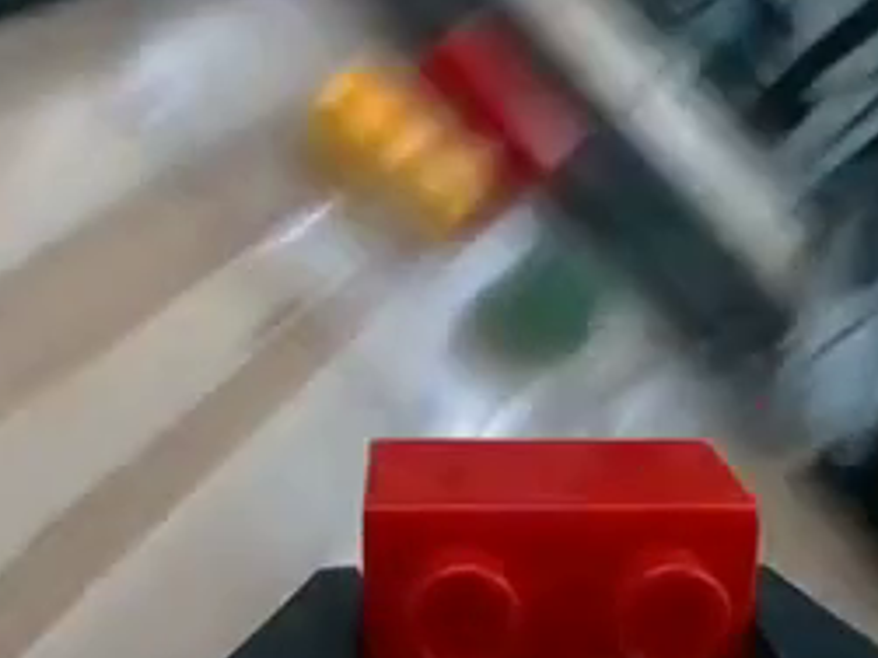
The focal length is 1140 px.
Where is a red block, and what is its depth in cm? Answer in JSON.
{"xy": [477, 71], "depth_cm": 45.5}
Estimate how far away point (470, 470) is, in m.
0.097
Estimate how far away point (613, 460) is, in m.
0.101
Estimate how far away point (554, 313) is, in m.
0.436
